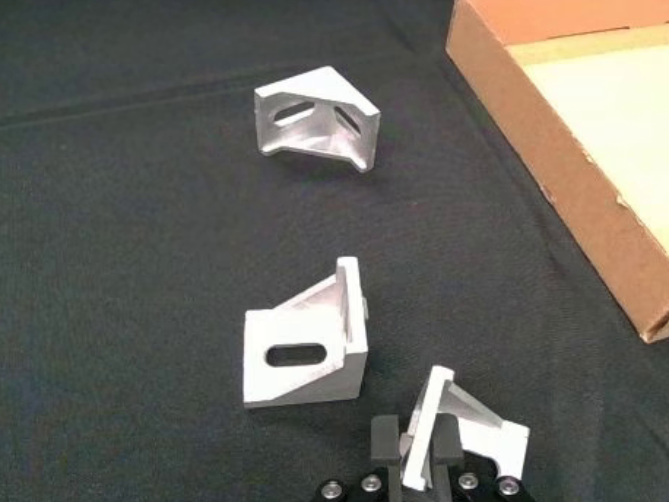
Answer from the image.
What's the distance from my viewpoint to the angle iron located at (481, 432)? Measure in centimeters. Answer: 17.2
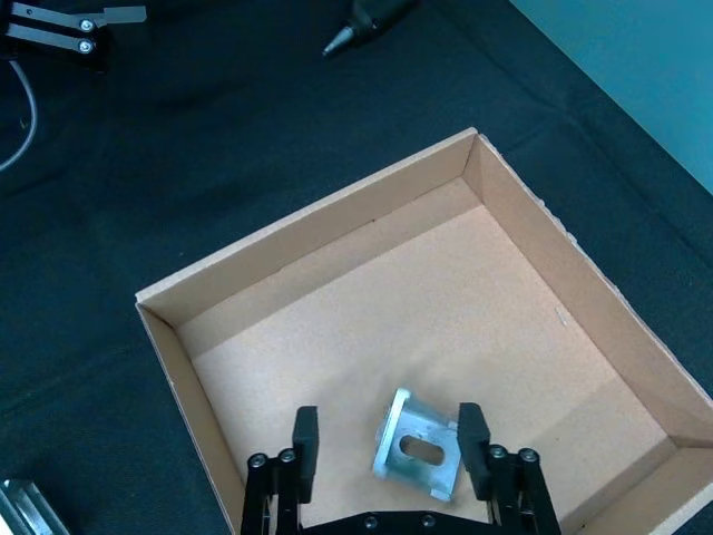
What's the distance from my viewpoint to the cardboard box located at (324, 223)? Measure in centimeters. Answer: 23.9
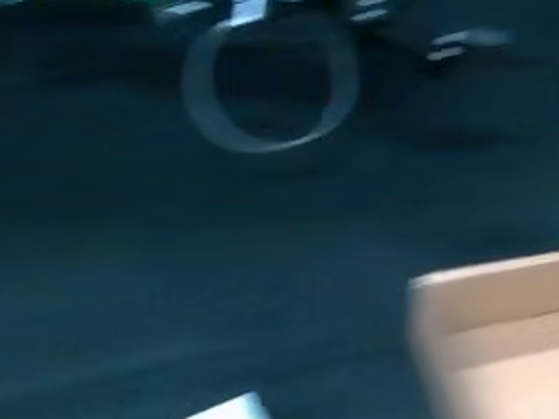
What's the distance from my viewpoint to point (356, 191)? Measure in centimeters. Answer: 42.1
